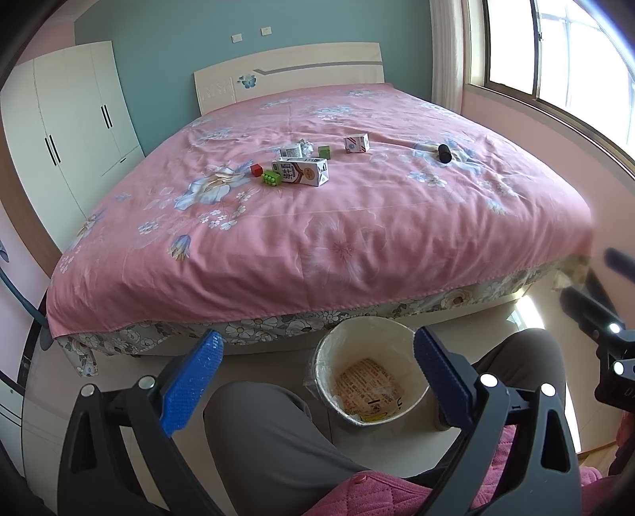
Question: Tell which is farther away: the spot at pixel (446, 241) or the milk carton at (303, 172).
Answer: It would be the milk carton at (303, 172).

Question: Tell me how far into the scene the spot at pixel (456, 193) sits, measured from the camera.
Answer: It's about 0.418 m away.

Question: What distance separates the spot at pixel (413, 124) from the camera?
Answer: Looks like 0.770 m.

Question: How far do you reckon the spot at pixel (164, 139) is from the milk carton at (303, 172)?
Answer: About 2.560 m, straight-line.

Question: What depth would a depth sensor at the camera report for the spot at pixel (487, 276)?
Answer: Its depth is about 0.437 m.

Question: Check whether the distance from the camera to the spot at pixel (164, 139) is below 4.2 m.
Answer: Yes

Question: Camera distance of the spot at pixel (383, 382)?
Answer: 0.680 m or so.

